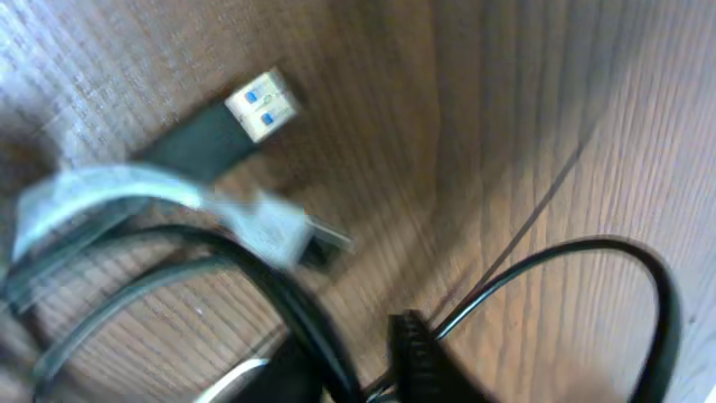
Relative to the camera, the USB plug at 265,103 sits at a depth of 3.6 in.
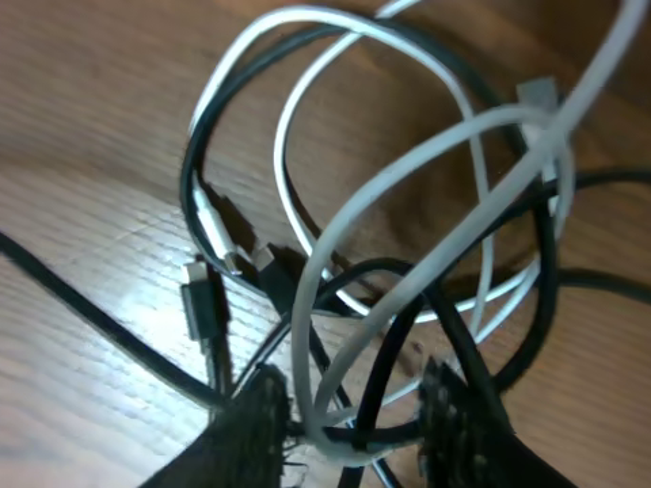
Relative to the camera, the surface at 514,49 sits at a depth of 5.5 in.
